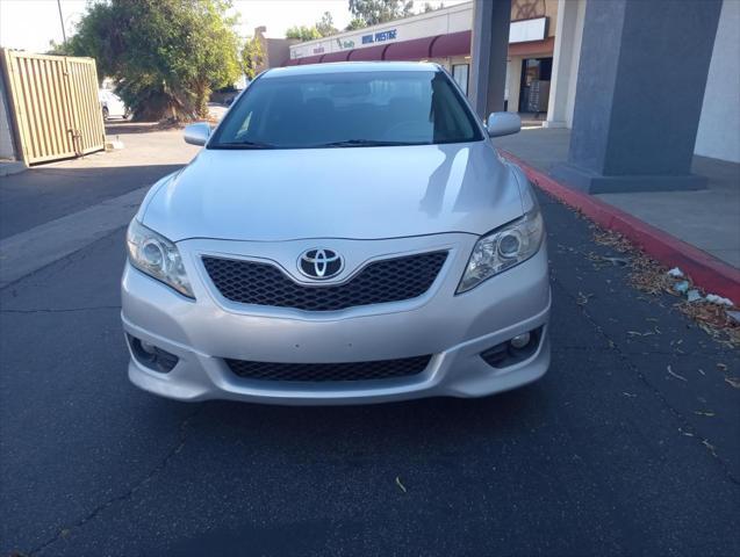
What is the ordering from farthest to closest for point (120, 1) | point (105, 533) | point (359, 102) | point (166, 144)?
1. point (120, 1)
2. point (166, 144)
3. point (359, 102)
4. point (105, 533)

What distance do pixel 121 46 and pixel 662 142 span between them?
22.0 m

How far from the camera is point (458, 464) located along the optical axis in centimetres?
255

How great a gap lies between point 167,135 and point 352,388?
21024 mm

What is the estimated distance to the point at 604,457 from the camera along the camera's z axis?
257 centimetres

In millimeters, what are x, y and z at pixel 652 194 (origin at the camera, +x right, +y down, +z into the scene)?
(3475, -1037, 7336)

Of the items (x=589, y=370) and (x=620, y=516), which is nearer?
(x=620, y=516)

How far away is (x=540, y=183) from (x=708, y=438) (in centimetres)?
679

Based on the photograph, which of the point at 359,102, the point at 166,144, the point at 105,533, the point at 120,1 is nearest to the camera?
the point at 105,533

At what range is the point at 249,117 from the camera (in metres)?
3.96

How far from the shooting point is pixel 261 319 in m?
2.30

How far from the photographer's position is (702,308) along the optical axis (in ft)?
13.6

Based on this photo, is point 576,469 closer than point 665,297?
Yes

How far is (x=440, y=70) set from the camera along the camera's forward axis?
4438 mm

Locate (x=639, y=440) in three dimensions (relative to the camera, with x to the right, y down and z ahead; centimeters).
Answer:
(121, 73, 268)

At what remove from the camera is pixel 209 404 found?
306 centimetres

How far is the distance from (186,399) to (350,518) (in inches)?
33.5

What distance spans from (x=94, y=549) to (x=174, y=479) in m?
0.42

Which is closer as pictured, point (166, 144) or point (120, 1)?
point (166, 144)

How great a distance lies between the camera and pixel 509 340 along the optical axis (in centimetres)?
251

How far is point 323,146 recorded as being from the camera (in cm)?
353

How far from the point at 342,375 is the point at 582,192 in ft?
19.9

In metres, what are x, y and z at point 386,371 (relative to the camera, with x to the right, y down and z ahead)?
(0.07, 0.38, 2.44)
